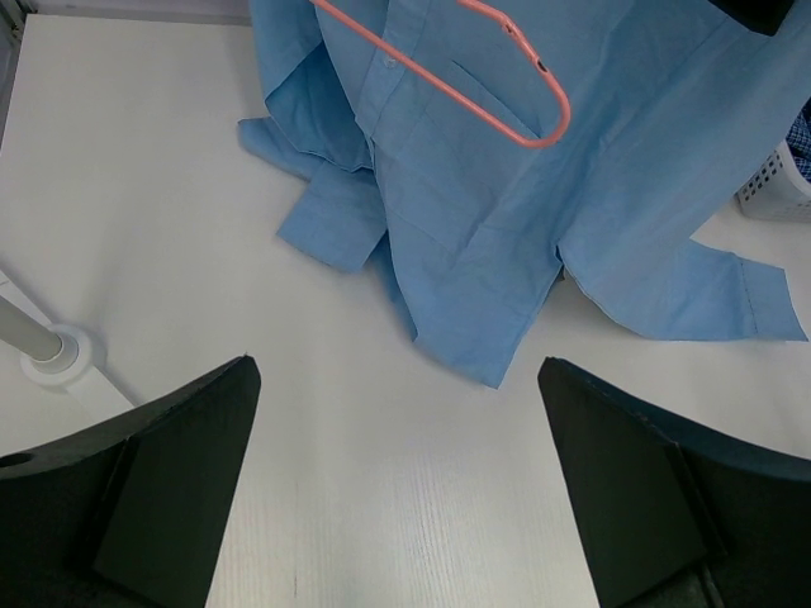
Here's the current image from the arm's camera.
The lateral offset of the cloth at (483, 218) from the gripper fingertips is 0.061m right.
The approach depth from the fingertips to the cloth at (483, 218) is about 0.230m.
